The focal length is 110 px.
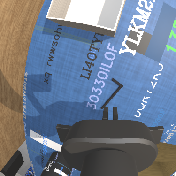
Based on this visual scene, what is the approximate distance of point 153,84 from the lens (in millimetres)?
187

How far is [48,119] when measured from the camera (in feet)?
0.866

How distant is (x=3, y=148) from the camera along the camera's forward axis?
0.574 m

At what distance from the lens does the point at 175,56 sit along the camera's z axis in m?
0.160

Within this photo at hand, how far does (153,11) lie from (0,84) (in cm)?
68.9

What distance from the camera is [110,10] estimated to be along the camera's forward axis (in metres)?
0.161

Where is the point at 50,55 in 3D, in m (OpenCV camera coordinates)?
(-0.078, -0.062, 0.212)

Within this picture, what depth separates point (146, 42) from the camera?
167 millimetres

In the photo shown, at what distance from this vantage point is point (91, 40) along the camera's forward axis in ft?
0.613

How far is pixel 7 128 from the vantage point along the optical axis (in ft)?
2.036

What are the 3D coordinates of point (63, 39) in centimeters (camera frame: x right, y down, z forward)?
(-4.9, -8.9, 19.7)

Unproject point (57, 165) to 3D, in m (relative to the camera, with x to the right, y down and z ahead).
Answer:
(-0.090, 0.201, 0.246)

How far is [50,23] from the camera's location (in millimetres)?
192
